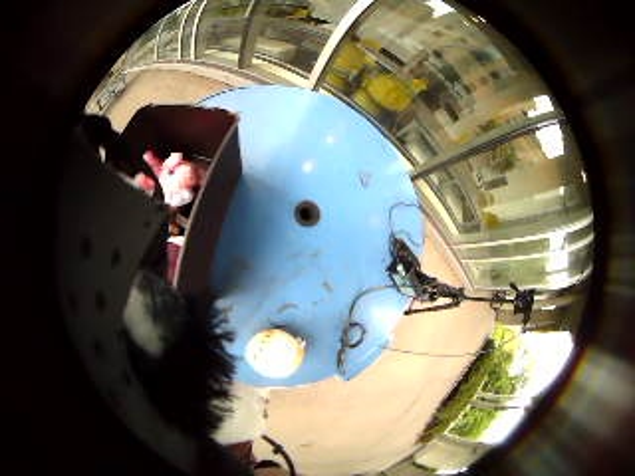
Range to the spot at [245, 235]? (in cm)
Answer:
34.1
Who's farther from the camera here, the spot at [328, 183] or the spot at [282, 219]?
Answer:
spot at [328, 183]
Estimate the distance between the camera and the spot at [249, 145]. (in cm)
Answer:
36.4
camera to the spot at [310, 106] distance pls
(in cm)
Answer:
46.1
How far into the scene is the spot at [280, 169], counting from the camera? (in cm)
Answer:
39.0
Judging from the image, how far is the spot at [310, 106] from the spot at [245, 235]? (in cm)
Answer:
49.7
